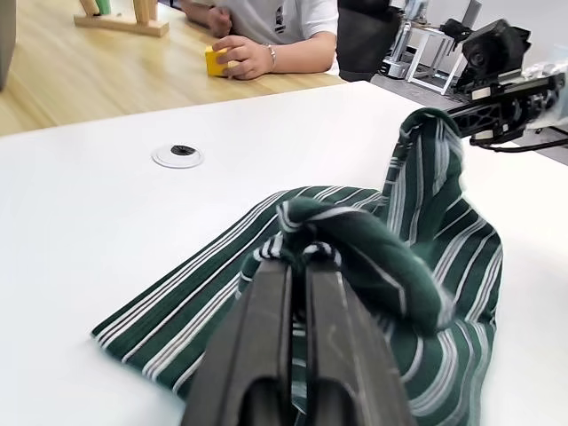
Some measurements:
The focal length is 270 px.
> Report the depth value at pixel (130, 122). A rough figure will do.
356 mm.
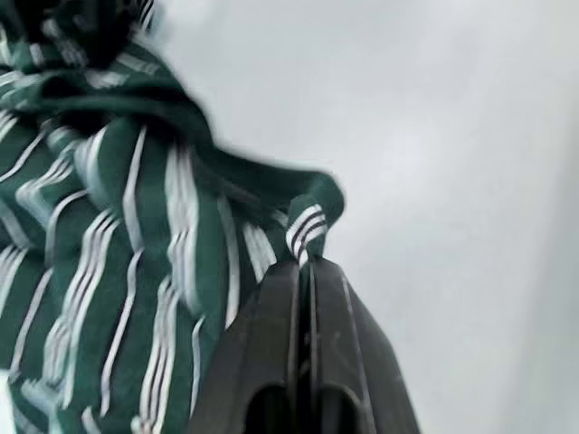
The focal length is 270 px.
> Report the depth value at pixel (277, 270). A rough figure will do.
75 mm.
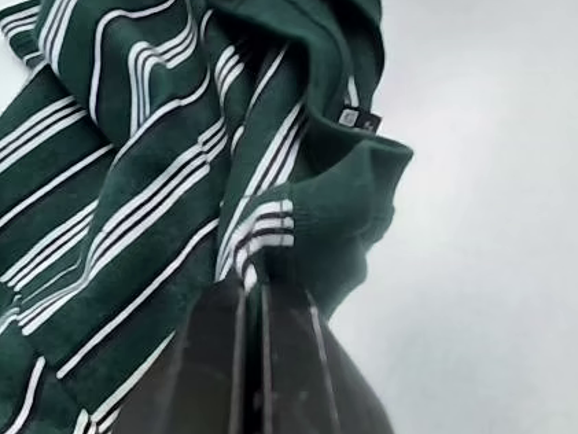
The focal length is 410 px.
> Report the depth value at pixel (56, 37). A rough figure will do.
147 mm.
